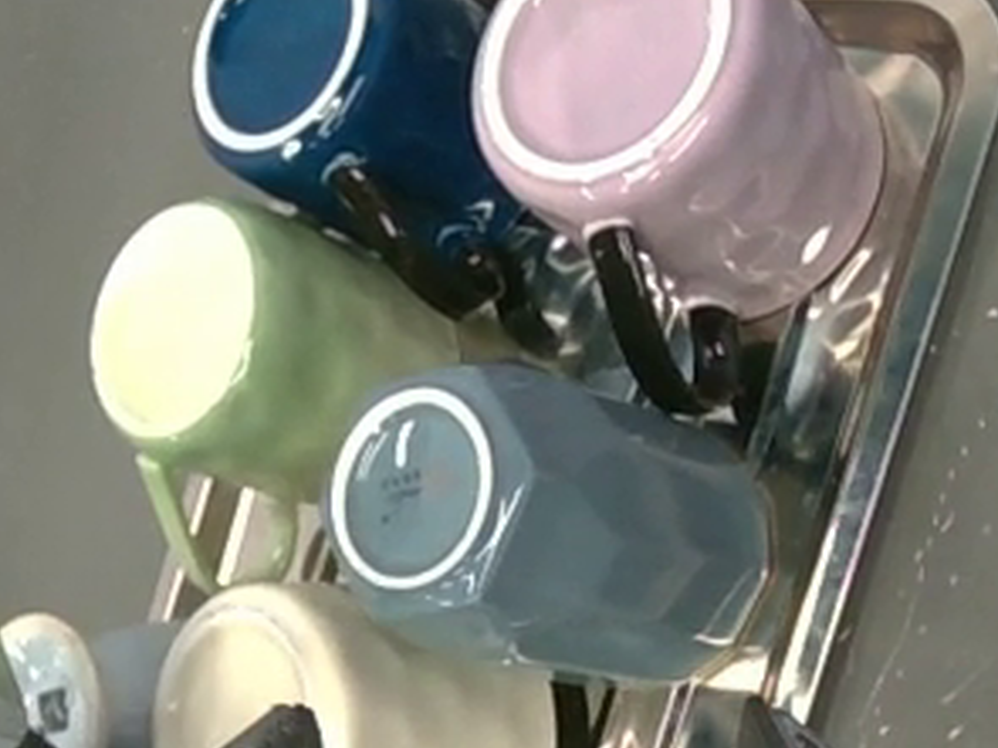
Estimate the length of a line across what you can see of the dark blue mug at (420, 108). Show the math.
Real span ≈ 8.2 cm
Edge pixels: (339, 232), (483, 14)
Span in pixels = sqrt((483 - 339)^2 + (232 - 14)^2) = 261 px
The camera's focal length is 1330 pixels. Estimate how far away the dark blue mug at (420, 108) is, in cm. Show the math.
Depth = focal length * real span / span in pixels = 1330 * 8.2 / 261 = 41.8 cm
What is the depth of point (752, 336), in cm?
39.2
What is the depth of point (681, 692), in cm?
38.8
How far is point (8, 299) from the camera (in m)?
0.59
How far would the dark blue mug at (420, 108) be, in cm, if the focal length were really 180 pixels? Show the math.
Depth = focal length * real span / span in pixels = 180 * 8.2 / 261 = 5.7 cm
